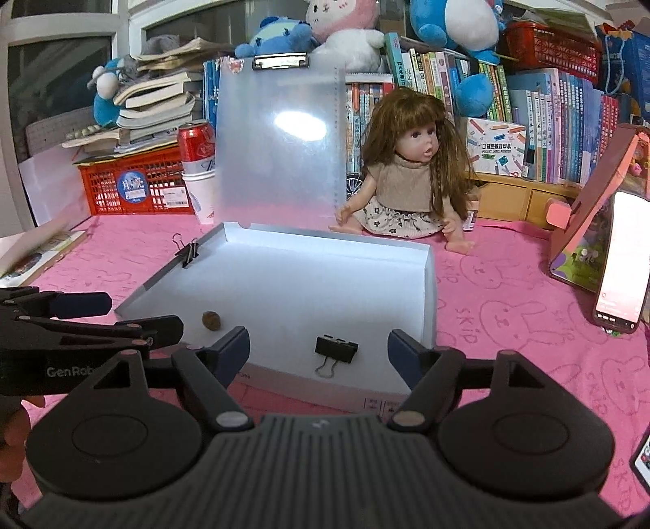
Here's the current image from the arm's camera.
distance between point (428, 400) and point (433, 77) (mm): 572
pink rabbit-print cloth visible: Yes
pixel of the loose black metal binder clip: (336, 349)
depth at point (263, 56) (mm): 436
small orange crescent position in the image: Small orange crescent not found
